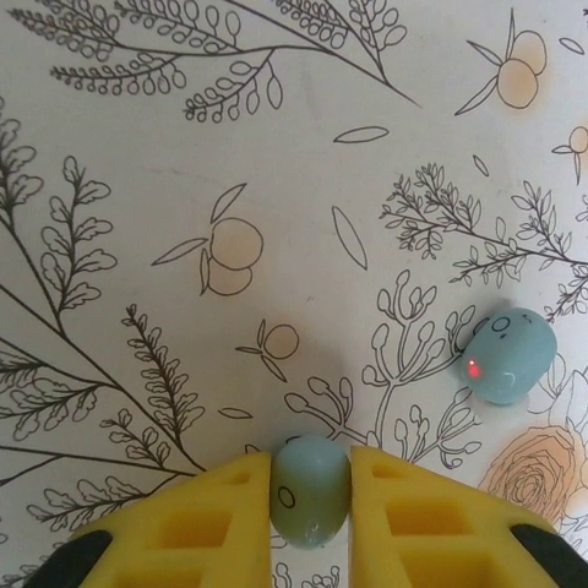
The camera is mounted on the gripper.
For a 1 cm opening, is the light blue pebble-shaped case at (x=512, y=349) narrow enough? True or false?
false
What is the depth value of the light blue pebble-shaped case at (x=512, y=349)? Tell me briefly.
I'd say 9.7 cm.
